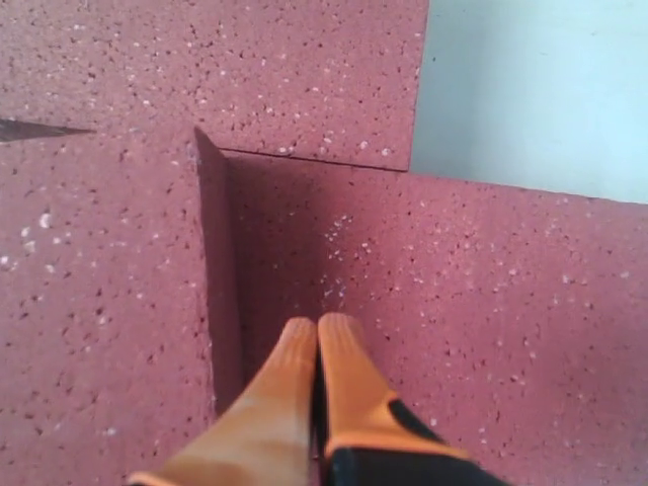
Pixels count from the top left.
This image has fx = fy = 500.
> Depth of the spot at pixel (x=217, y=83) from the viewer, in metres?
0.215 m, roughly.
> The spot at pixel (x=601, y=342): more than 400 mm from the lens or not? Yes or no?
no
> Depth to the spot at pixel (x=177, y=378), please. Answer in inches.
Somewhere near 6.0 in.
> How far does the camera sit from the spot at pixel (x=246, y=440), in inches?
Its depth is about 2.7 in.
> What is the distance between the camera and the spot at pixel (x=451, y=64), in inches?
Maybe 10.5 in.
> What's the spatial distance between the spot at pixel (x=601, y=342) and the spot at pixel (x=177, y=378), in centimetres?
Close to 16.0 cm.
